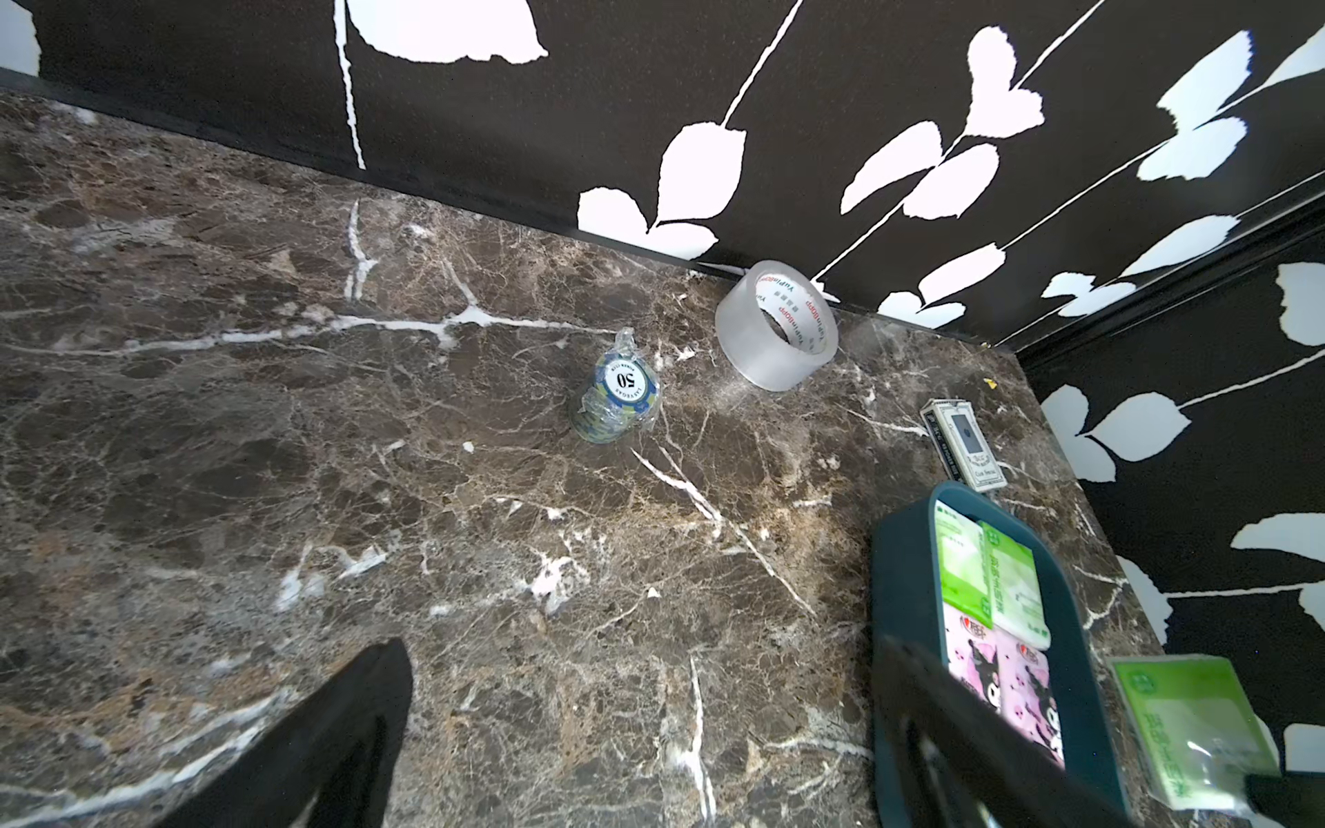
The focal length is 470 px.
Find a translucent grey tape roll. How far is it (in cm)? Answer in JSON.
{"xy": [775, 291], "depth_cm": 42.7}
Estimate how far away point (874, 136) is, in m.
0.373
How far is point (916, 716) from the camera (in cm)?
8.4
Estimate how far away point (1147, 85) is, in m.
0.361
